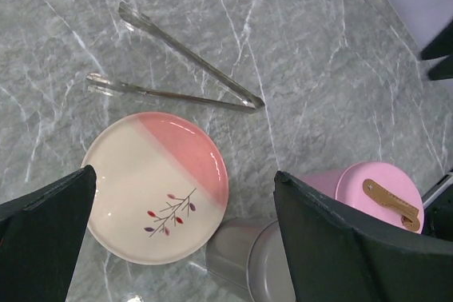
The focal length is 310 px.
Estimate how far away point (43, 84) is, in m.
0.435
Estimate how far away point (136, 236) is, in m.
0.416
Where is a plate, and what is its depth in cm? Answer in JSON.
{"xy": [153, 185], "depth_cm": 43.8}
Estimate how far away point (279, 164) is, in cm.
51.1
